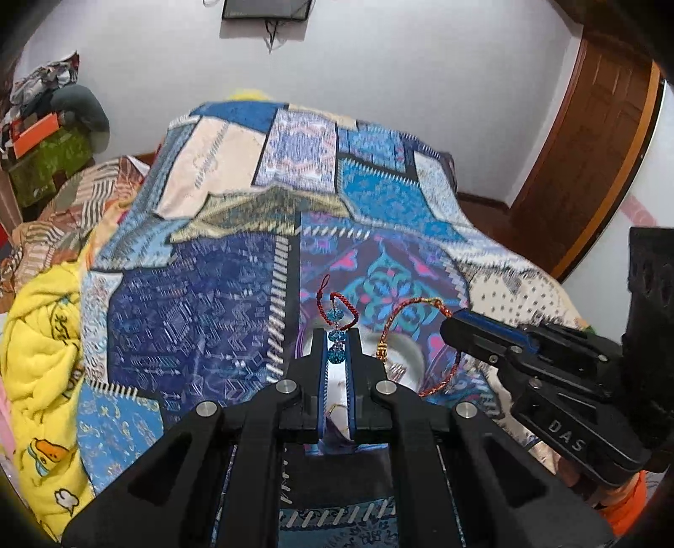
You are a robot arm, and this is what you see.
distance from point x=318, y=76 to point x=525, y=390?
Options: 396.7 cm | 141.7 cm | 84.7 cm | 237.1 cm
141.7 cm
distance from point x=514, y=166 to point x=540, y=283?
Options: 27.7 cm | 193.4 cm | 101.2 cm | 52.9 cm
193.4 cm
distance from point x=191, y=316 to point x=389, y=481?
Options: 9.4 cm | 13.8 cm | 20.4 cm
20.4 cm
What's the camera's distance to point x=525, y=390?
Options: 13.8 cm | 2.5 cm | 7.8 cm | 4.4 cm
7.8 cm
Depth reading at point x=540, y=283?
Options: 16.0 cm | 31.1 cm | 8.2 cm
31.1 cm
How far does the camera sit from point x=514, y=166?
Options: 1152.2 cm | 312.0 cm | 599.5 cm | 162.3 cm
162.3 cm
